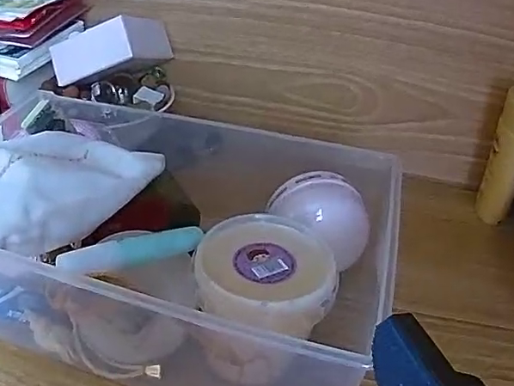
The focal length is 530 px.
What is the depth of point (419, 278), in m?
0.321
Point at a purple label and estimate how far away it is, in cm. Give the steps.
Pixel: (260, 262)
Endpoints: (233, 263), (295, 263)
Size in the image = 295 - 233 = 62 px
Real size ≈ 2.9 cm
Distance = focal length * real size / size in the image = 530 * 2.9 / 62 = 24.8 cm
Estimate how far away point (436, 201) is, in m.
0.392
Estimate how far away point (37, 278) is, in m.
0.230
